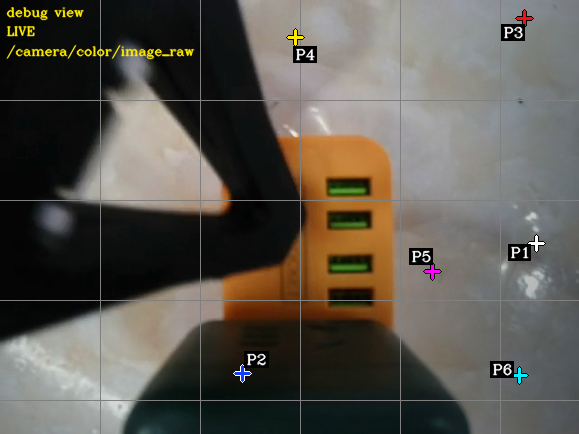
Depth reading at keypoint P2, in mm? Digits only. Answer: 71
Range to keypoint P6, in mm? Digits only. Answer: 158
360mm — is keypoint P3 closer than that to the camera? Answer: Yes
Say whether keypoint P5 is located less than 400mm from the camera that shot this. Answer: Yes
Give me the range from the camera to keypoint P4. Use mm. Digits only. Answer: 169
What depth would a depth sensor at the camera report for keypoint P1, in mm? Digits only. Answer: 162
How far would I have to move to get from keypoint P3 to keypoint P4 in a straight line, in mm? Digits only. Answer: 96
